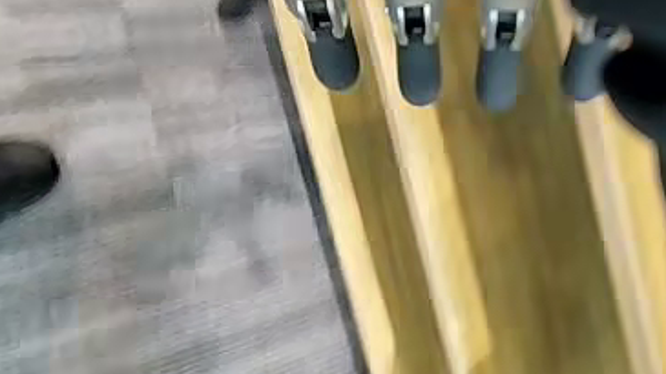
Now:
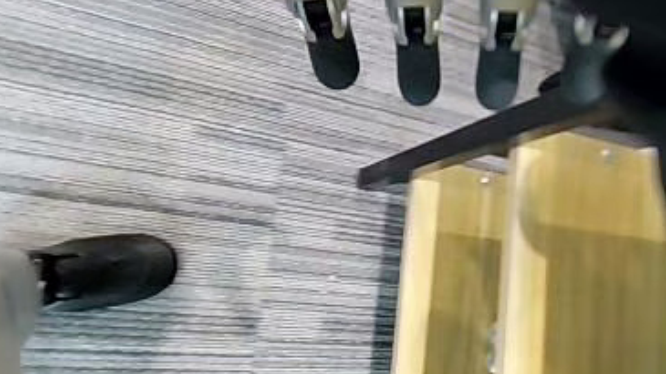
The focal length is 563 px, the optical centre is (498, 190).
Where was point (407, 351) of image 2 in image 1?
[328, 171]
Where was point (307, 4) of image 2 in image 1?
on the gripper
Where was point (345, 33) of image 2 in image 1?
on the gripper
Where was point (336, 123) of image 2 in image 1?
out of view
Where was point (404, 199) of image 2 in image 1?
[275, 28]
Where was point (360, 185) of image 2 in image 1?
[219, 24]
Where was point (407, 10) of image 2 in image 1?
on the gripper
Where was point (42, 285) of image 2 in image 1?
out of view
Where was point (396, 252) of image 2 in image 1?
[289, 86]
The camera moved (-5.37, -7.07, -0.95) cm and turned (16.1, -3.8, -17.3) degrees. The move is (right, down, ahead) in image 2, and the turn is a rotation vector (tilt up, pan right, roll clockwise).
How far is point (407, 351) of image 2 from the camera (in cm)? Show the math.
Same point in image 1: (328, 171)
Lens distortion: small
With the camera's turn undone = (328, 171) rotated by (-16.1, 3.8, 17.3) degrees = (354, 284)
Parallax in y = 284 - 351 = -67 px
Pixels from centre = 284 - 190 = 94 px
Depth = (focal length · move down - pixels from centre · move ahead) / parallax = (563 · (-7.07) - 94 · (-0.95)) / (-67) = (-3980.41 - (-89.3)) / (-67) = -3891.11 / (-67) = 58.1 cm
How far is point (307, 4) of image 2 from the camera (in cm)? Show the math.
Same point in image 1: it moves with the camera, so can't triangulate
Depth ≈ 14.3 cm
